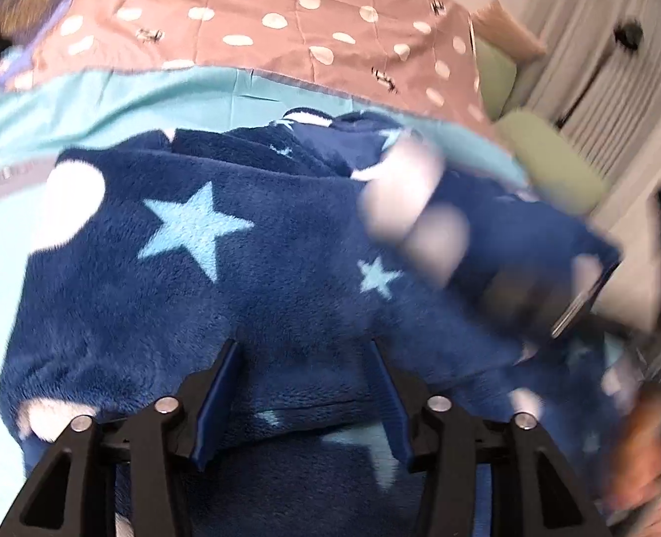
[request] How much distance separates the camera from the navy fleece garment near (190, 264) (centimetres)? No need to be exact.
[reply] roughly 12 centimeters
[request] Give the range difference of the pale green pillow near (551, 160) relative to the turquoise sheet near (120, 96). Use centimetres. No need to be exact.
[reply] roughly 52 centimeters
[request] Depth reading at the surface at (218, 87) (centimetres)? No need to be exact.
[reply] roughly 42 centimeters
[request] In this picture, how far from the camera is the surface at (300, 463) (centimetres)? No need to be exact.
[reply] roughly 9 centimeters
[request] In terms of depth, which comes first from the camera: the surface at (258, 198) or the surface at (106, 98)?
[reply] the surface at (258, 198)
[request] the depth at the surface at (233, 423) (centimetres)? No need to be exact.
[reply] roughly 9 centimeters
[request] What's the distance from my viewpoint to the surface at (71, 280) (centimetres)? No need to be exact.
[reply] roughly 9 centimeters
